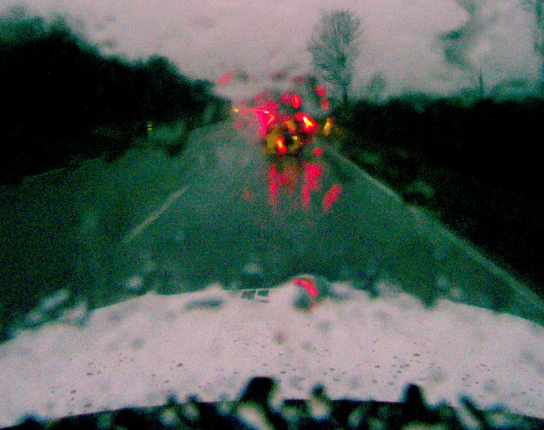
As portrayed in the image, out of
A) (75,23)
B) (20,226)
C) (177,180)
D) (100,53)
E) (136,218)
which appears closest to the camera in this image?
(20,226)

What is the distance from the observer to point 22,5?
74.5 ft

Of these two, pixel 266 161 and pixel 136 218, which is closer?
pixel 136 218

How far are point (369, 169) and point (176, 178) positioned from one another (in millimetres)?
4646

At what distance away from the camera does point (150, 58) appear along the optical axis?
52.1 meters

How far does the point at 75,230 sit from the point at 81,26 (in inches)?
838

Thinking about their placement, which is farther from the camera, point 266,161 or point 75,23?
point 75,23

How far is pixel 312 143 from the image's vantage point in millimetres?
16077

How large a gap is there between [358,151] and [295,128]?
2.23 m

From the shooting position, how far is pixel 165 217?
733cm

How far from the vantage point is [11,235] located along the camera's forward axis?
6300 mm

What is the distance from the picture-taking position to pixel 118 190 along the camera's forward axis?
930 centimetres

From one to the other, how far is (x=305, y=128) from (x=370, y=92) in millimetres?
18662

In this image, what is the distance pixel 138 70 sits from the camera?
127 ft

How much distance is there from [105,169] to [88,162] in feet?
7.75

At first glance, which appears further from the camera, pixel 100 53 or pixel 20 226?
pixel 100 53

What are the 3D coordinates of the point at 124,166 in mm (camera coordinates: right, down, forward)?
(-3879, -1260, 12899)

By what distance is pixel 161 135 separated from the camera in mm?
25118

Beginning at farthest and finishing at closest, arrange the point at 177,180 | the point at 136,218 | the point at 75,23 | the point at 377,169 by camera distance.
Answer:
the point at 75,23, the point at 377,169, the point at 177,180, the point at 136,218

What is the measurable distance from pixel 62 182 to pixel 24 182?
1.13 meters

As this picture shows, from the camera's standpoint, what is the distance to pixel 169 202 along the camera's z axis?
8.08 m

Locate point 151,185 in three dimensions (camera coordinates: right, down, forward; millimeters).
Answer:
(-2406, -595, 9854)

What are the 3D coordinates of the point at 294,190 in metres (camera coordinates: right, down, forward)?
(0.76, -0.83, 16.41)
